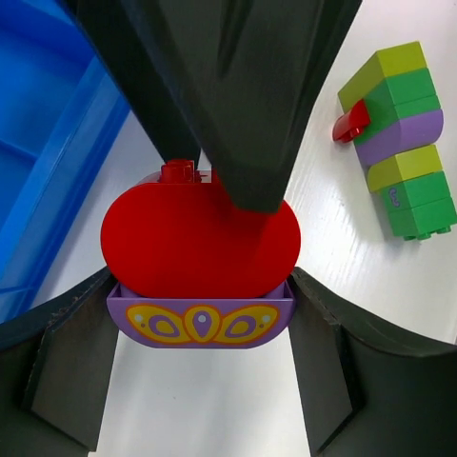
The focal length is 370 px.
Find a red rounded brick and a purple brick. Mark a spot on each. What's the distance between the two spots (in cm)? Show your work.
Red rounded brick: pixel (198, 232), depth ≈ 11.5 cm
Purple brick: pixel (198, 322), depth ≈ 12.3 cm
Difference in the image plane ≈ 3.0 cm
Depth difference = 12.3 - 11.5 = 0.8 cm
Straight-line distance = sqrt(difference in the image plane^2 + depth difference^2) = sqrt(3.0^2 + 0.8^2) = 3.1 cm
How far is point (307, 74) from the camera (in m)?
0.083
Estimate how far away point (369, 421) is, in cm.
6.7
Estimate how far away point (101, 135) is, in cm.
25.7
